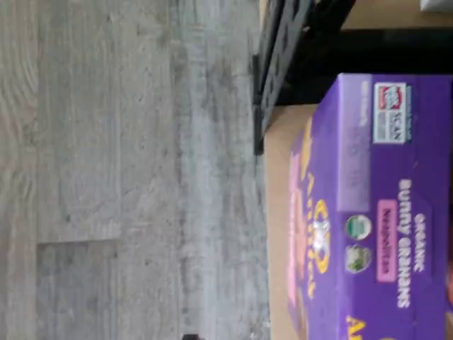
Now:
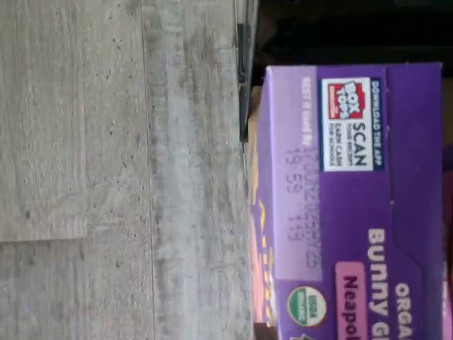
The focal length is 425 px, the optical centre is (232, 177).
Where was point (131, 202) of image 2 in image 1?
[159, 207]
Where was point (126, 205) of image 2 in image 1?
[154, 210]
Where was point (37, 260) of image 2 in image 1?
[76, 259]
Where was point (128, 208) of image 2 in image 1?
[156, 213]
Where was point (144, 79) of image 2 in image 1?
[171, 102]
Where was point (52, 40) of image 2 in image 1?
[93, 68]
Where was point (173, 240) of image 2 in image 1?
[195, 241]
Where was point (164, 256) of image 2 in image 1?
[187, 254]
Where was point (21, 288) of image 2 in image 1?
[61, 283]
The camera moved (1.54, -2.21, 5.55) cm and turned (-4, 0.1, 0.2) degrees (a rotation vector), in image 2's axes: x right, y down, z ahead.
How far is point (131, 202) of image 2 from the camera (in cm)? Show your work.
Same point in image 1: (159, 207)
Lens distortion: small
With the camera's turn undone = (159, 207) rotated by (4, -0.1, -0.2) degrees = (158, 178)
Shift in x = 158 - 131 = 27 px
Pixels from centre = 158 - 232 = -74 px
Depth = (focal length * move right - pixels from centre * move ahead) / shift = (425 * 1.54 - (-74) * 5.55) / 27 = (654.5 - (-410.7)) / 27 = 1065.2 / 27 = 39.5 cm
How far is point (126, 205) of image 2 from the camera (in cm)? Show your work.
Same point in image 1: (154, 210)
Lens distortion: small
With the camera's turn undone = (154, 210) rotated by (4, -0.1, -0.2) degrees = (154, 181)
Shift in x = 154 - 126 = 28 px
Pixels from centre = 154 - 232 = -78 px
Depth = (focal length * move right - pixels from centre * move ahead) / shift = (425 * 1.54 - (-78) * 5.55) / 28 = (654.5 - (-432.9)) / 28 = 1087.4 / 28 = 38.8 cm
